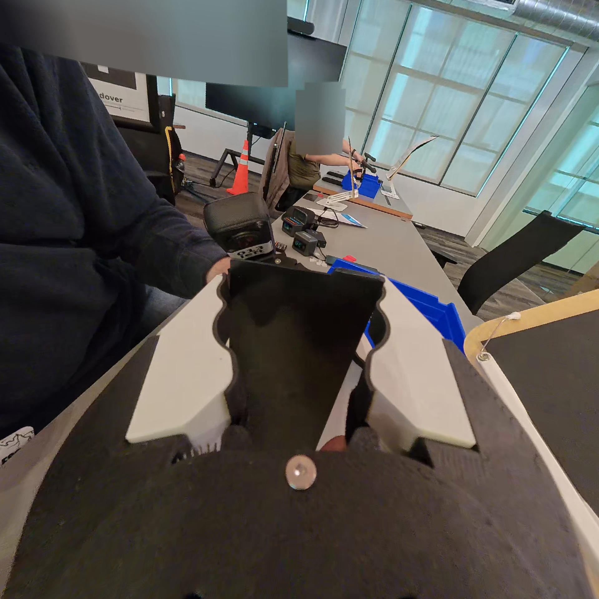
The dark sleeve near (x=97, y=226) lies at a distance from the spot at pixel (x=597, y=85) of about five hundred ninety-five centimetres.
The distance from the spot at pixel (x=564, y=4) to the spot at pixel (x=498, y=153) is one hundred sixty-nine centimetres.
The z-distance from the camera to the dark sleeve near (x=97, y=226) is thirty-two centimetres.
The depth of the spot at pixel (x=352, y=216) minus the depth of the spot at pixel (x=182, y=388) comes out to one hundred forty centimetres.
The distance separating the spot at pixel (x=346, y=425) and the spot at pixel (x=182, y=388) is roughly thirty-five centimetres.
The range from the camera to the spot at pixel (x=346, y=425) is thirty-seven centimetres.
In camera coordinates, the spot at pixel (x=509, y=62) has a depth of three hundred sixty-six centimetres.
